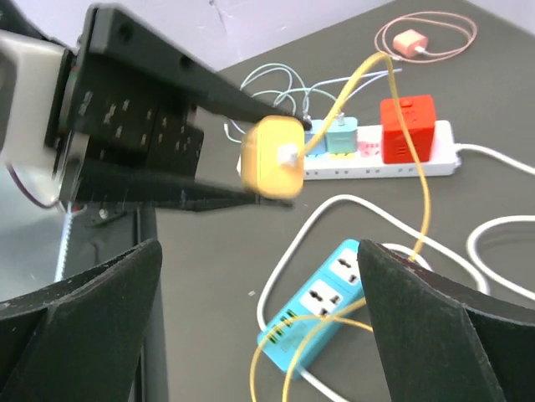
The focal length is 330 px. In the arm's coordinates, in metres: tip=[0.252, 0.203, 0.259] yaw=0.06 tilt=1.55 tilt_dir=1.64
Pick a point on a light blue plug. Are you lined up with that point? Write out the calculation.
Light blue plug: at (331, 289)
Where the gripper would land if lowered vertically: (312, 369)
Error right in the image ≈ 0.029 m
Error up in the image ≈ 0.070 m
Image right, in the arm's axes = (cos(yaw), sin(yaw)) = (cos(0.06), sin(0.06)) = (0.998, 0.060)
Image up, in the arm's axes = (-sin(yaw), cos(yaw)) = (-0.060, 0.998)
Move = error right × image right + error up × image up = 0.029 × (0.998, 0.060) + 0.070 × (-0.060, 0.998) = (0.025, 0.072) m
New position = tip + move = (0.252, 0.203) + (0.025, 0.072) = (0.277, 0.275) m
Length of the move = √(0.025² + 0.072²) = 0.076 m
Lined up (within 0.02 m)? 0.076 ≥ 0.02, so no
